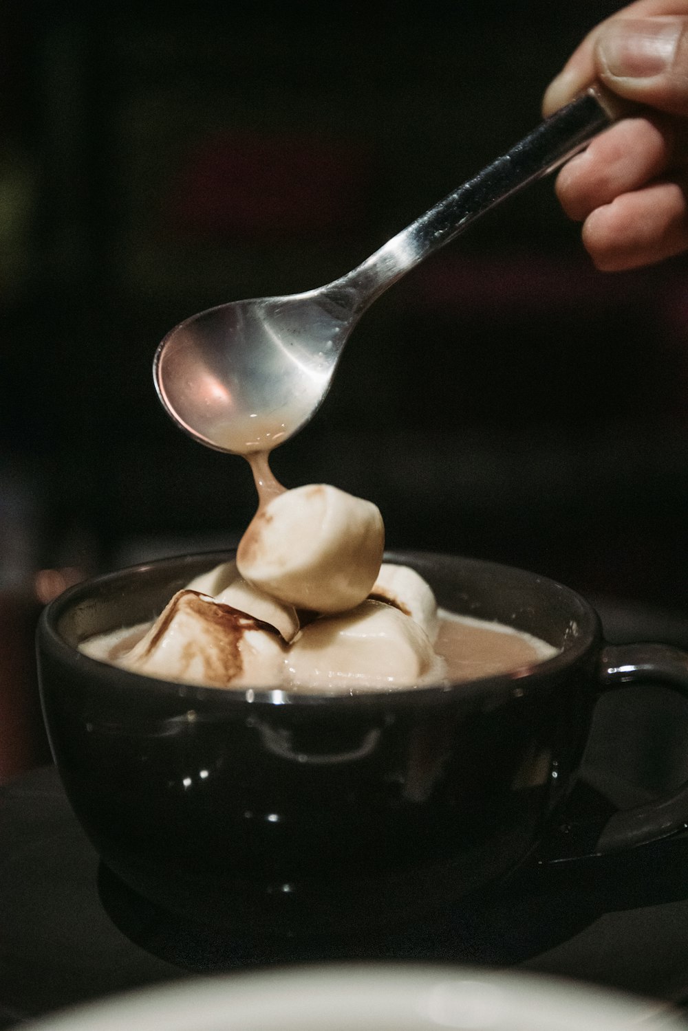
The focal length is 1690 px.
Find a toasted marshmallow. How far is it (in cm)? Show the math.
Position in the image: (206, 647)
Endpoints: (120, 655), (285, 653)
Size in pixels = sqrt((285 - 120)^2 + (655 - 653)^2) = 165 px
Real size ≈ 2.7 cm
Distance = focal length * real size / size in pixels = 1690 * 2.7 / 165 = 27.7 cm
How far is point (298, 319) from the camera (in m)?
0.338
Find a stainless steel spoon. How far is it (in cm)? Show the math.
Position in the image: (311, 330)
Endpoints: (179, 420), (607, 99)
Size in pixels = sqrt((607 - 179)^2 + (420 - 99)^2) = 535 px
Real size ≈ 10.7 cm
Distance = focal length * real size / size in pixels = 1690 * 10.7 / 535 = 33.8 cm
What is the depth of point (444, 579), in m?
0.323
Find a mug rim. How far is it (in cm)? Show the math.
Position in the image: (325, 697)
Endpoints: (36, 635), (589, 647)
Size in pixels = sqrt((589 - 36)^2 + (647 - 635)^2) = 553 px
Real size ≈ 8.4 cm
Distance = focal length * real size / size in pixels = 1690 * 8.4 / 553 = 25.7 cm
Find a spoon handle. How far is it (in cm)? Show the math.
Position in the image: (484, 193)
Endpoints: (349, 290), (611, 100)
Size in pixels = sqrt((611 - 349)^2 + (290 - 100)^2) = 324 px
Real size ≈ 6.4 cm
Distance = focal length * real size / size in pixels = 1690 * 6.4 / 324 = 33.4 cm
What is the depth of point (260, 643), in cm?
28.3
